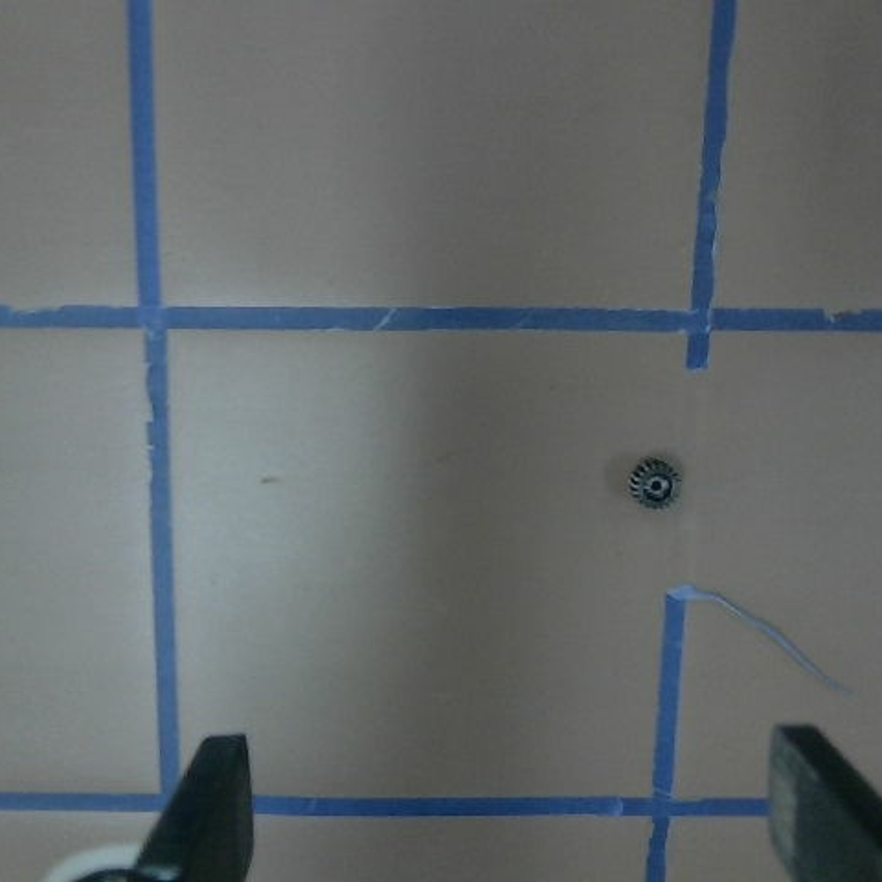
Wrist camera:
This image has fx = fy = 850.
In this wrist-cam shot, is the small black toothed bearing gear at (655, 486) on the left or the right side of the fingers? Answer: right
Distance from the jaw tips to the small black toothed bearing gear at (655, 486) along the approach axis? Answer: around 0.234 m
